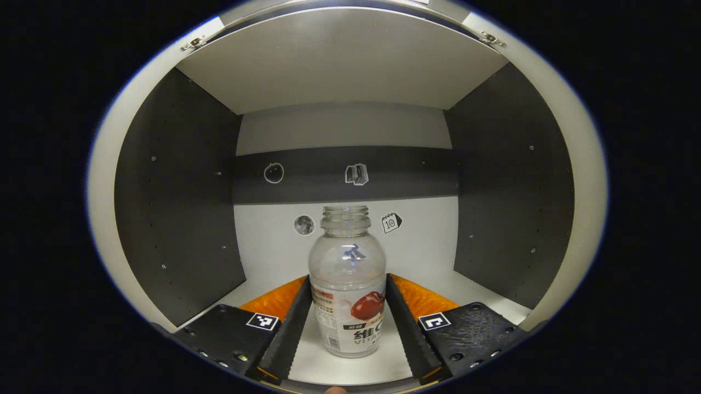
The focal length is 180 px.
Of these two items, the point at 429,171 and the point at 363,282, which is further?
the point at 429,171

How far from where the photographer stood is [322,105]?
0.309 metres

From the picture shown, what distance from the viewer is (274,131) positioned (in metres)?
0.304

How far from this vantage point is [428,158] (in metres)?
0.321

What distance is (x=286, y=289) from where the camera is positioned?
0.115 m

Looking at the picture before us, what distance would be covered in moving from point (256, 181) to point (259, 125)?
13.7 cm

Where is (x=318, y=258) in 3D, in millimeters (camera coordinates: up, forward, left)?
(-48, 120, 23)

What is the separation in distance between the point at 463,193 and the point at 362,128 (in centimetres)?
25.3

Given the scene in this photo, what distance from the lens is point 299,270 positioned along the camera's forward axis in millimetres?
312

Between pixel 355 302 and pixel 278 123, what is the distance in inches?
14.15

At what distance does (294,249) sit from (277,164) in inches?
7.38

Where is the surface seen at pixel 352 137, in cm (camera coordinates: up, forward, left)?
(13.4, 31.2, -0.6)

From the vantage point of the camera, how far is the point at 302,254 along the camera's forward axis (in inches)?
12.27

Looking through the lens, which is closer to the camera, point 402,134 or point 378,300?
point 378,300

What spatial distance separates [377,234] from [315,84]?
1.089ft

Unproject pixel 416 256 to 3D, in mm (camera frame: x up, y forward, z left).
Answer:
(-133, 326, -138)

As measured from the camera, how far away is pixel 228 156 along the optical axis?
280 millimetres

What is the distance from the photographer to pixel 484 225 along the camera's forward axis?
0.239 meters

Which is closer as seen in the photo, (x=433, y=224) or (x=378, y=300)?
(x=378, y=300)

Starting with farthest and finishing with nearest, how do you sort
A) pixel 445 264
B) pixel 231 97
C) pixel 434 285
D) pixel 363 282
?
pixel 445 264 > pixel 434 285 > pixel 231 97 > pixel 363 282

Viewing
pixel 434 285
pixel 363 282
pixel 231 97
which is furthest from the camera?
pixel 434 285

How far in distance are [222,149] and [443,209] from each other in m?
0.462

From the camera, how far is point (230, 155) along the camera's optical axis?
285mm
